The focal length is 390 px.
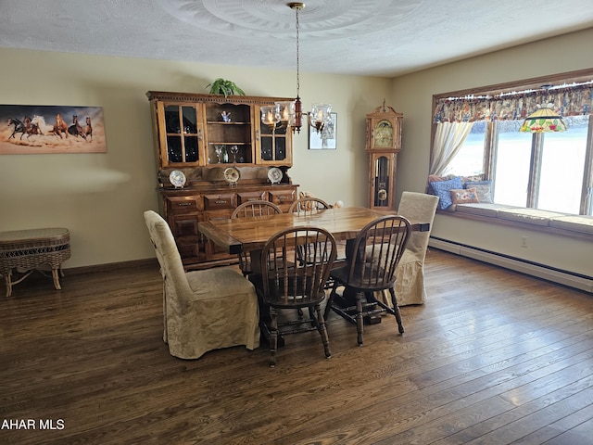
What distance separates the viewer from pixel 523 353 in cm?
266

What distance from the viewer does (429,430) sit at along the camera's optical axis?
195 centimetres

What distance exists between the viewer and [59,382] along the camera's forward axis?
2396 mm

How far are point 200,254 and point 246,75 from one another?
2384 millimetres

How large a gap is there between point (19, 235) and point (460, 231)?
5.08 meters

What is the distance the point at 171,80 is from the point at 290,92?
1566 millimetres

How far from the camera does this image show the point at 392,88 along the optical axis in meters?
6.08

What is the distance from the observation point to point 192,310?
2.61 m

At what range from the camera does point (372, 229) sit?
9.29 feet

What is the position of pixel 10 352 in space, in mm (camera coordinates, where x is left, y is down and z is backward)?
(2015, 918, -2752)

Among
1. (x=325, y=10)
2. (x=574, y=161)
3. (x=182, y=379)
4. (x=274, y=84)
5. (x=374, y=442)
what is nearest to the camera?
(x=374, y=442)

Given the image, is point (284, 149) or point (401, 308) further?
point (284, 149)

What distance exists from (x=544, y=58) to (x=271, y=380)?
4.10 metres

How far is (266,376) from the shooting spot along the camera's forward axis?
2434 mm

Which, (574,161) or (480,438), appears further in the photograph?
(574,161)

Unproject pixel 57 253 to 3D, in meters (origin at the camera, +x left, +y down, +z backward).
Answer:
(2.47, 0.32, -4.04)

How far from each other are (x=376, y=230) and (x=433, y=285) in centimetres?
160

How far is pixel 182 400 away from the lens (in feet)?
7.27

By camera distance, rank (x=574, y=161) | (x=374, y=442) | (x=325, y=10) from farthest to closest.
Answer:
(x=574, y=161), (x=325, y=10), (x=374, y=442)

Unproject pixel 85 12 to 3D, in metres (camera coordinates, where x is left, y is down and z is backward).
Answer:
(1.59, -1.59, -2.95)

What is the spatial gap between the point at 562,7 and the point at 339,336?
10.0ft

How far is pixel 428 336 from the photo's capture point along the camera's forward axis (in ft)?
9.59
